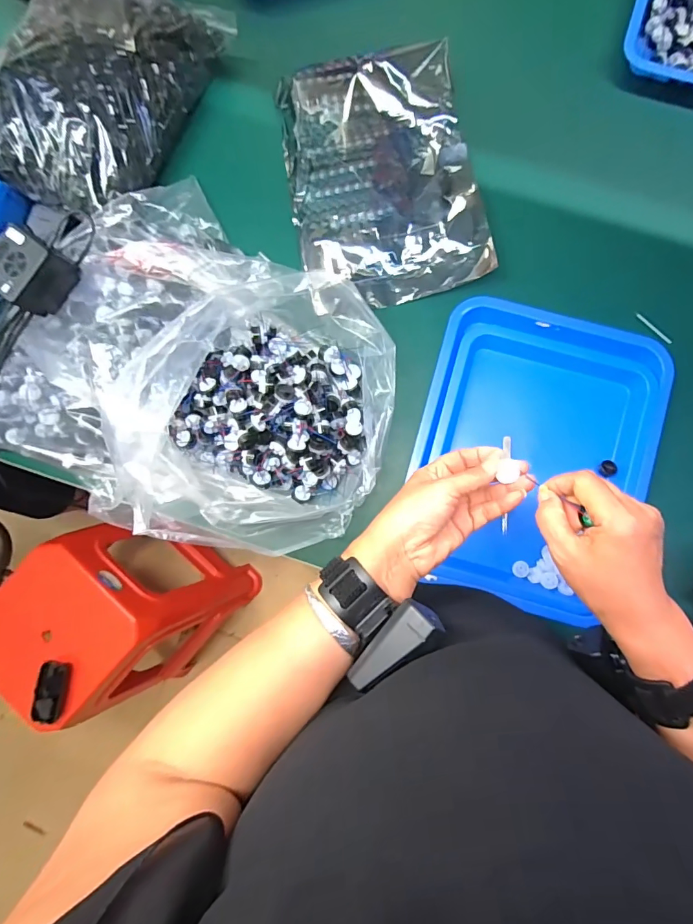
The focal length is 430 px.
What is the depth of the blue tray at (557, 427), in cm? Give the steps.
Edges: (577, 318), (501, 598)
Real span ~ 38.8 cm
Span in pixels = sqrt((577 - 501)**2 + (598 - 318)**2) = 290 px
Depth = focal length * real span / span in pixels = 430 * 38.8 / 290 = 57.5 cm
